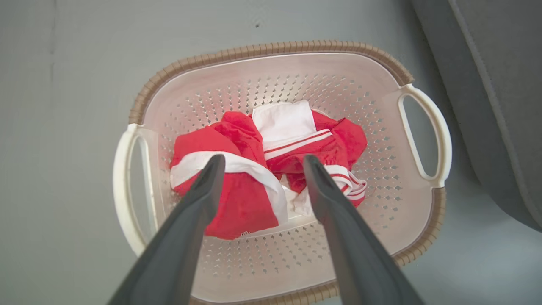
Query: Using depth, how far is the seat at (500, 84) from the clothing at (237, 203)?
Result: Approximately 39.2 centimeters.
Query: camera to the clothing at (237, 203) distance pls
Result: Approximately 23.0 centimeters.
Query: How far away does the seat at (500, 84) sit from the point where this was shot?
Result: Approximately 27.3 centimeters.
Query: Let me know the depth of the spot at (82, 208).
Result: Approximately 31.0 centimeters.
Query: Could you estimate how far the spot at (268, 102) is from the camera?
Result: Approximately 30.2 centimeters.
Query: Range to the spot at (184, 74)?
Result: Approximately 19.8 centimeters.
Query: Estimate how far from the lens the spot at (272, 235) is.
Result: Approximately 29.7 centimeters.
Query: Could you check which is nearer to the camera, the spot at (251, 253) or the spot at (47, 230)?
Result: The spot at (251, 253).
